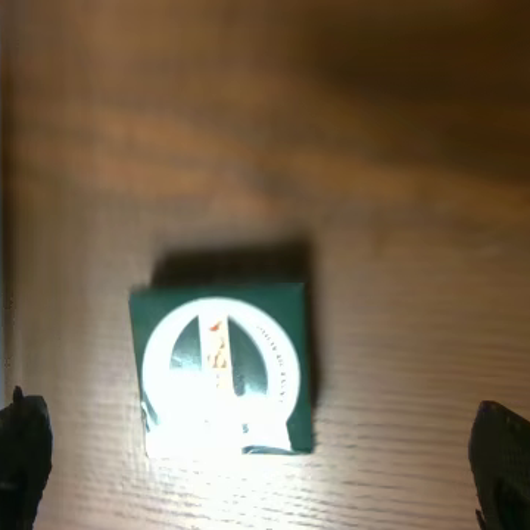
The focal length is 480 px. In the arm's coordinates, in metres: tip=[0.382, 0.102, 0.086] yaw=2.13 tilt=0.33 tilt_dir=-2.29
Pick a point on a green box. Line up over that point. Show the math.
Green box: pixel (220, 336)
Spot straight below the gripper: (280, 339)
Error right in the image ≈ -0.021 m
Error up in the image ≈ 0.000 m
Image right, in the arm's axes = (cos(yaw), sin(yaw)) = (cos(2.13), sin(2.13)) = (-0.531, 0.848)
Image up, in the arm's axes = (-sin(yaw), cos(yaw)) = (-0.848, -0.531)
Move = error right × image right + error up × image up = -0.021 × (-0.531, 0.848) + 0.000 × (-0.848, -0.531) = (0.011, -0.018) m
Goal = tip + move = (0.382, 0.102) + (0.011, -0.018) = (0.393, 0.084) m
Length of the move = √(0.011² + (-0.018)²) = 0.021 m
Lined up before moving (within 0.02 m)? 0.021 ≥ 0.02, so no
